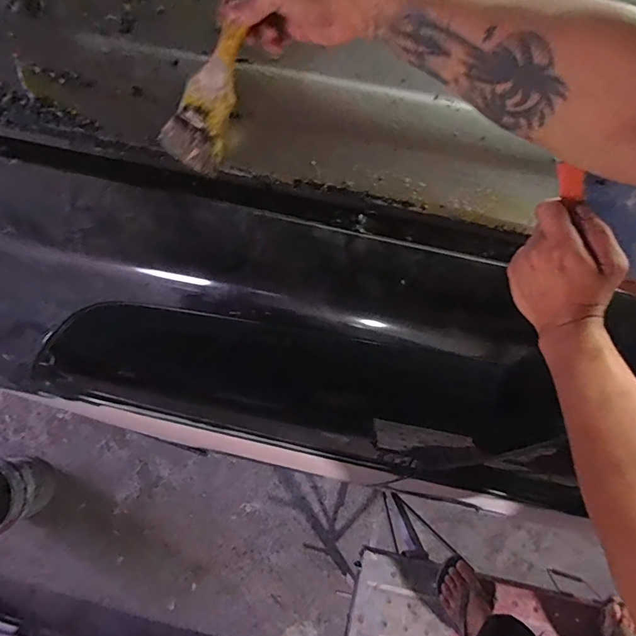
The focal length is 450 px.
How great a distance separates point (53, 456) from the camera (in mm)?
2072

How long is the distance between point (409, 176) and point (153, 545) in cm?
211.5

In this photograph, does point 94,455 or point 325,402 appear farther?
point 94,455

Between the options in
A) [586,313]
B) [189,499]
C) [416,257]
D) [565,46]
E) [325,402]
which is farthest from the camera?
[189,499]

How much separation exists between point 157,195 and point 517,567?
2254 millimetres

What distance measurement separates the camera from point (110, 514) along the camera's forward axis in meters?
2.051

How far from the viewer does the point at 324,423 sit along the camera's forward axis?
104.1 cm

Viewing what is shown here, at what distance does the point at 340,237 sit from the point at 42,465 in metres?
2.175

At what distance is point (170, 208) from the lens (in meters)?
0.464

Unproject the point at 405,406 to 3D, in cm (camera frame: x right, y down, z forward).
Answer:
(21.6, 21.8, 110.3)

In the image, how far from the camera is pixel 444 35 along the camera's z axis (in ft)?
1.018

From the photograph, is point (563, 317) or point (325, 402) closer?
point (563, 317)

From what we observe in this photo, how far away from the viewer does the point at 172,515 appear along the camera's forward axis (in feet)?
6.743

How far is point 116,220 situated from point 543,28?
406 mm

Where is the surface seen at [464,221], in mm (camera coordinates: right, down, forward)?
(151, -100, 463)

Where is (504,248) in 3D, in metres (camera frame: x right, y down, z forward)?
(0.194, -0.073, 0.467)

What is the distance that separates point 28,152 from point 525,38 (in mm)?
485

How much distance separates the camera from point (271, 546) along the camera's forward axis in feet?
6.712

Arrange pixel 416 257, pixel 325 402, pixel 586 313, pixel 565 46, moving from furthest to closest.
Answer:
pixel 325 402 > pixel 416 257 > pixel 586 313 > pixel 565 46

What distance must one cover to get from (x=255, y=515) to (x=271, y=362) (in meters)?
1.305

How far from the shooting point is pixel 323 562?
2005mm

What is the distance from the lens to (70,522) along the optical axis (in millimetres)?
2004

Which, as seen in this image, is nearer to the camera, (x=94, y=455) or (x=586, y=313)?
(x=586, y=313)
